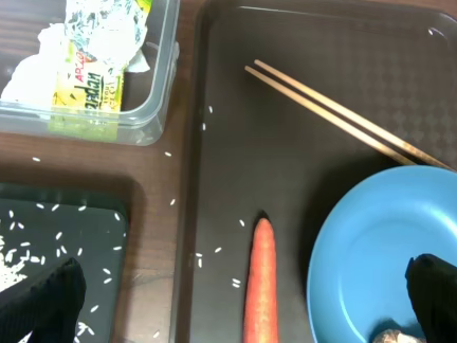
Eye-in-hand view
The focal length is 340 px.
Whether the plate seen at column 417, row 211 is to the gripper's right. Return a boolean.
Answer:
True
From where this photo was taken, how far away is the plate seen at column 417, row 211 in m? A rough figure will do.
Answer:
0.31 m.
